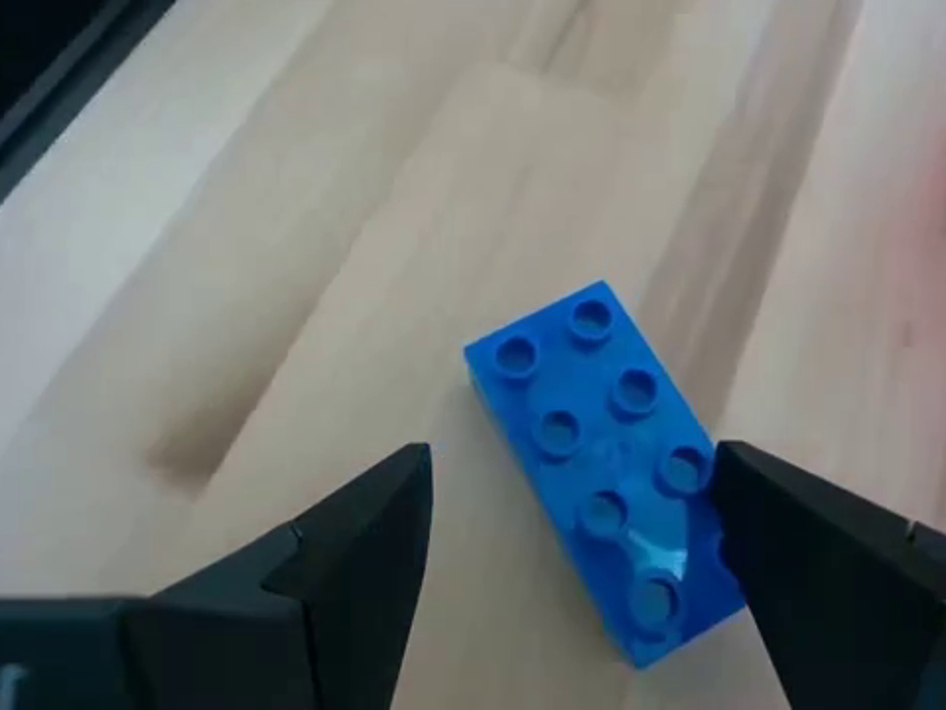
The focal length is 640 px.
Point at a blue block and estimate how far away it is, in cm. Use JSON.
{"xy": [608, 436], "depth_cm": 10.1}
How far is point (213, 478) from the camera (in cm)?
11.1
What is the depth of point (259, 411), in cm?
11.4
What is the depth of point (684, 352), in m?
0.12
